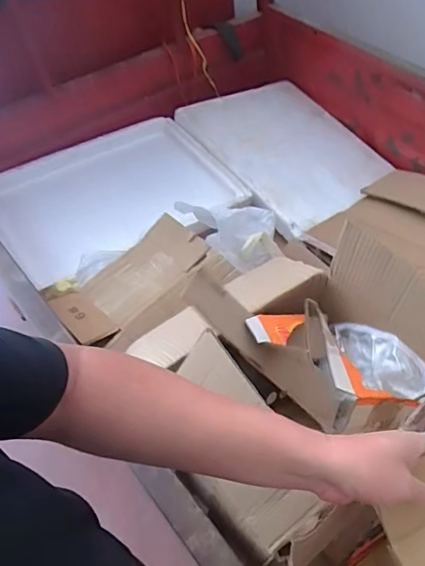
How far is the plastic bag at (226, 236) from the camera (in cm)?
102.4
